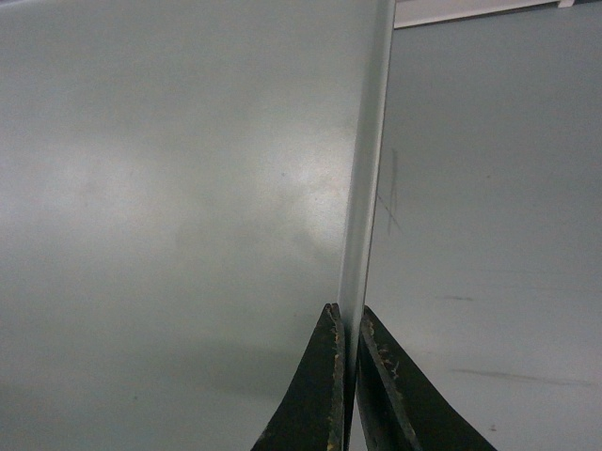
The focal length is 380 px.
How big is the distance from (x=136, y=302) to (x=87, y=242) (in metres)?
0.032

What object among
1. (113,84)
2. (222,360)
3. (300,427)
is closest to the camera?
(300,427)

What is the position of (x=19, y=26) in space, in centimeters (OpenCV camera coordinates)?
(-14.0, -10.0, 18.2)

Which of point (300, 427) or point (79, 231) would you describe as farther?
point (79, 231)

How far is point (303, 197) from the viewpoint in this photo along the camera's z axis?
0.387 ft

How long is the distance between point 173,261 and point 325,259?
5.2 cm

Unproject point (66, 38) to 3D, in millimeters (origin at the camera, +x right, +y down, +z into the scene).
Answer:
(-110, -88, 169)

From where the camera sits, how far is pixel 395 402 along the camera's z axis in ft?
0.217

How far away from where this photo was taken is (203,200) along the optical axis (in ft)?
0.418

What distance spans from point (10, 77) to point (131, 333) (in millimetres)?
144

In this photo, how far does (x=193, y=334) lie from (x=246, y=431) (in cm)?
3.3

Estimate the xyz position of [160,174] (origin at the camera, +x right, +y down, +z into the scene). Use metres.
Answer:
(-0.053, -0.021, 0.135)

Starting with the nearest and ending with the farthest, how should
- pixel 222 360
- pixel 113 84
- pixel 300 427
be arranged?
1. pixel 300 427
2. pixel 222 360
3. pixel 113 84

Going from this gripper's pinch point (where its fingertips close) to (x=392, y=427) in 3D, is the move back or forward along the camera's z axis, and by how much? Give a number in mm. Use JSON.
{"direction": "back", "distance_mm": 35}

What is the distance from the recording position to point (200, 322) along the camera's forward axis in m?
0.118

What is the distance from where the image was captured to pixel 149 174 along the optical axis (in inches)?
5.36

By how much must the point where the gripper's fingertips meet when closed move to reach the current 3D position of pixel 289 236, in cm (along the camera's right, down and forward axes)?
(-1.5, -2.2, 1.5)

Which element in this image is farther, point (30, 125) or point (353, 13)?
point (30, 125)

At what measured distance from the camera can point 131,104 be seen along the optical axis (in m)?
0.147

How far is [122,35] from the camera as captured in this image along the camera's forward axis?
6.24 inches

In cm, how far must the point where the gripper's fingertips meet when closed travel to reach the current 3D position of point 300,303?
1.5

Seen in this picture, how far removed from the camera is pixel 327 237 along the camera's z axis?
0.371 ft

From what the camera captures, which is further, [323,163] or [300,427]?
[323,163]

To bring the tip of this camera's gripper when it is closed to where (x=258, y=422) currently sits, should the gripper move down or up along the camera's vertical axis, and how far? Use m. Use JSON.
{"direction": "down", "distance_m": 0.032}

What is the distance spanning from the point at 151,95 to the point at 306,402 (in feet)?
0.428

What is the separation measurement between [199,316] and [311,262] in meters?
0.040

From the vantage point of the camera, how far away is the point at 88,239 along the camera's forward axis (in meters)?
0.137
